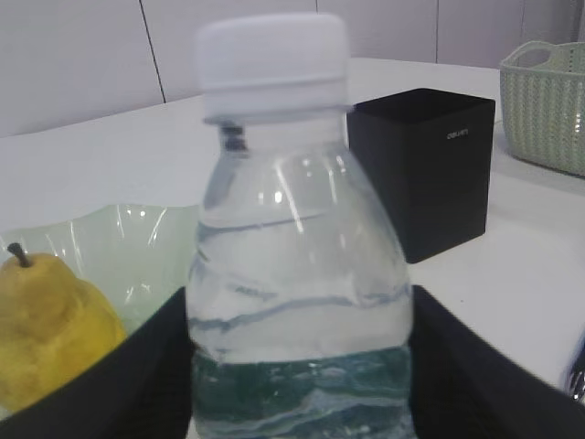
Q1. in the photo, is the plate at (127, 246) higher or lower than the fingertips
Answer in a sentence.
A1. The plate at (127, 246) is higher in the photo.

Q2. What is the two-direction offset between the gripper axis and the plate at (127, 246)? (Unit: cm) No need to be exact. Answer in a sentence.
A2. To line the gripper up with the plate at (127, 246) in its own frame, it should move 12 cm left and 7 cm down.

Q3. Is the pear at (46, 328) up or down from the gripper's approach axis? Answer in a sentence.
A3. To aim directly at the pear at (46, 328), the end effector must shift, in its own frame, down.

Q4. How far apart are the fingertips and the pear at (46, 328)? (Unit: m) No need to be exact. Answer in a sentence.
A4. The gap from the gripper tips to the pear at (46, 328) is around 0.15 m.

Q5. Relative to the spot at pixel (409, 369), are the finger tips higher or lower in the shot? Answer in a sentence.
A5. The finger tips are higher in the shot.

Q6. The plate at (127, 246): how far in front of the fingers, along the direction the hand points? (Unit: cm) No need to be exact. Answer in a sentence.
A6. For the fingertips to be even with the plate at (127, 246), the arm must advance 19 cm.

